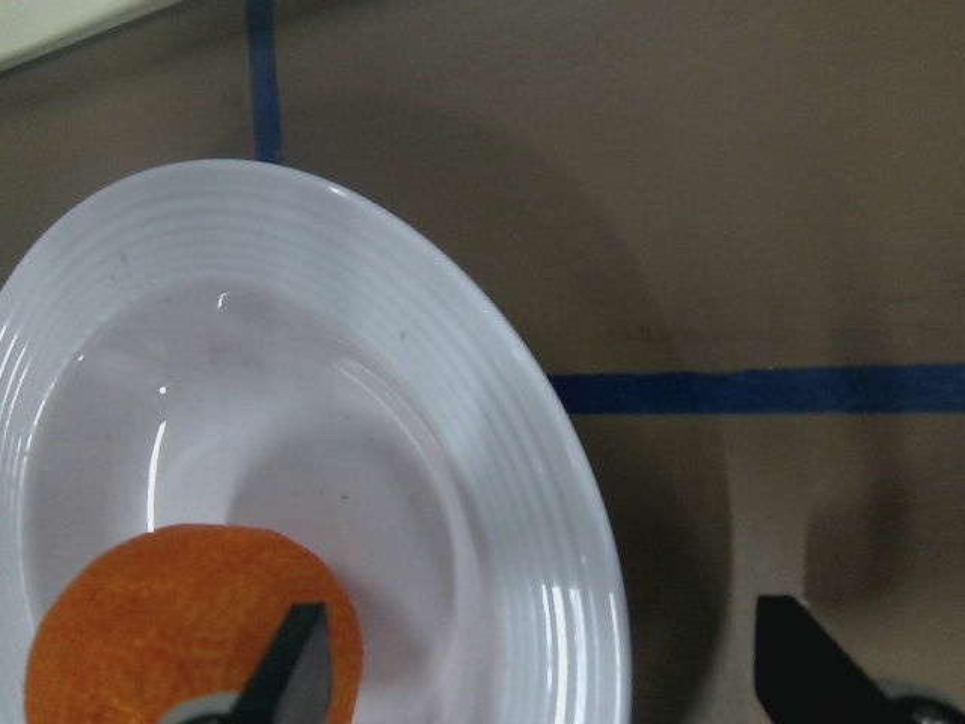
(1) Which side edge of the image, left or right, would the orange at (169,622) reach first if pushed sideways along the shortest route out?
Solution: Left
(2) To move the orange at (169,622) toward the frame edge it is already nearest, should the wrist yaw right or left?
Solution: Right
